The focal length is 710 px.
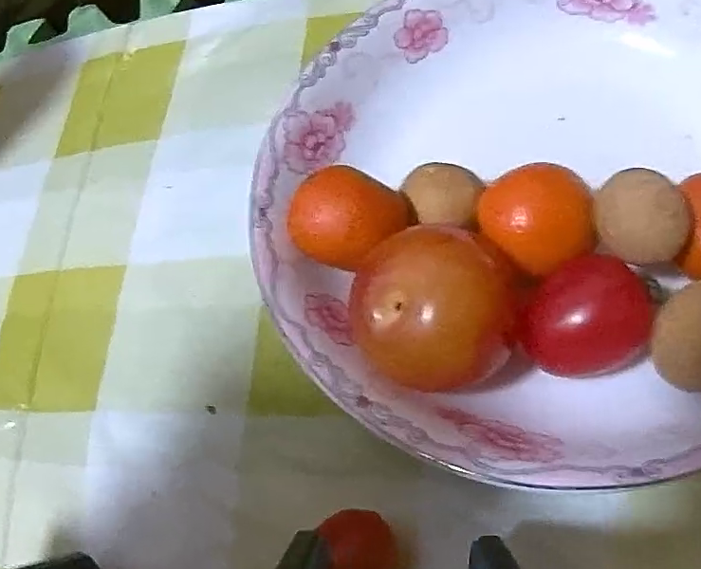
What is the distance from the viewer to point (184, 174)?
26.2cm

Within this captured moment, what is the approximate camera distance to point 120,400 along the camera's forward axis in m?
0.225

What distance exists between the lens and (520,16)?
0.757ft

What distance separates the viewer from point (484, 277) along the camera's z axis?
0.162 m

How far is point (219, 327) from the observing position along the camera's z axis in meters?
0.228

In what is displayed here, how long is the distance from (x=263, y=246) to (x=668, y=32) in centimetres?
15.1

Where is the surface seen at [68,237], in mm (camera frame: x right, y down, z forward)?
(-111, -21, 265)

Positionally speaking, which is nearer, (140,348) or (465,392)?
(465,392)

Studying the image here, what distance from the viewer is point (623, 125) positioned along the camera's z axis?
215 millimetres

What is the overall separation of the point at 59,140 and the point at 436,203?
0.612 ft

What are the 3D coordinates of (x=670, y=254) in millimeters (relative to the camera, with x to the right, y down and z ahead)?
(78, -9, 163)

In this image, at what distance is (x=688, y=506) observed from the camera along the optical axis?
16.5 cm

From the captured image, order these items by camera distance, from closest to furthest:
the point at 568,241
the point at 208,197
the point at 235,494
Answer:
the point at 568,241 → the point at 235,494 → the point at 208,197

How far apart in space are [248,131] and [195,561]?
156 millimetres

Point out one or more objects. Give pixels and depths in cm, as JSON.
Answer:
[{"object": "large tomato", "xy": [433, 309], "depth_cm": 16.2}]

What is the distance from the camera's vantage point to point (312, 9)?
0.937 ft

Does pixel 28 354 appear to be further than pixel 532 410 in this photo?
Yes

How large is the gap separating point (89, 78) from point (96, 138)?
0.041m
